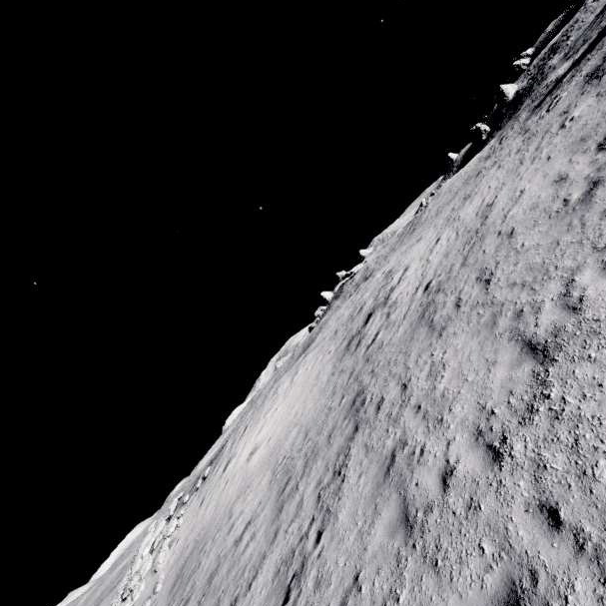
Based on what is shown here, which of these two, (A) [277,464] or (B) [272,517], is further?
(A) [277,464]

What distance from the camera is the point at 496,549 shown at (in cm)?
448

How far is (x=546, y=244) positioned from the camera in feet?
27.6

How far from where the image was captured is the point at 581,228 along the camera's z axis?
7623mm

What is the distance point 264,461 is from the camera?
15.3 meters

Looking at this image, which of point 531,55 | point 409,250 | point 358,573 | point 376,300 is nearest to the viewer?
point 358,573

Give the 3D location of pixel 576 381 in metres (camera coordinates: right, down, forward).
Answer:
(4.38, 1.26, 5.14)

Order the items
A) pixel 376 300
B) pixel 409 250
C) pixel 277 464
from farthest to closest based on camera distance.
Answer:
pixel 409 250, pixel 376 300, pixel 277 464

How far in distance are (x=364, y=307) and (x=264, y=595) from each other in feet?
52.0

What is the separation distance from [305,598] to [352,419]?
16.3ft

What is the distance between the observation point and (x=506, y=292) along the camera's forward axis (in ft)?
27.9

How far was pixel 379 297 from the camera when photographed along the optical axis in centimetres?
2056

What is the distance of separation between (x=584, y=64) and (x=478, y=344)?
2178cm

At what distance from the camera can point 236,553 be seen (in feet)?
37.9

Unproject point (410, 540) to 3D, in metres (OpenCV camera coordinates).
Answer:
(1.94, 4.26, 5.78)

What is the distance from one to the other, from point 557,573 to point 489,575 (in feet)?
2.94

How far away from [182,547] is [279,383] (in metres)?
10.3

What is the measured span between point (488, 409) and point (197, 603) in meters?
12.5

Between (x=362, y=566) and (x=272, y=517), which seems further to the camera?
(x=272, y=517)

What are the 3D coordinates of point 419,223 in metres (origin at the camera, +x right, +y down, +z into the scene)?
(12.31, -8.39, 33.48)

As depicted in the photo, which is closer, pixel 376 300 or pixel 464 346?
pixel 464 346

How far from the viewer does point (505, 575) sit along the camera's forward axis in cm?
418

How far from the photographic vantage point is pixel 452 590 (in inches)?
182
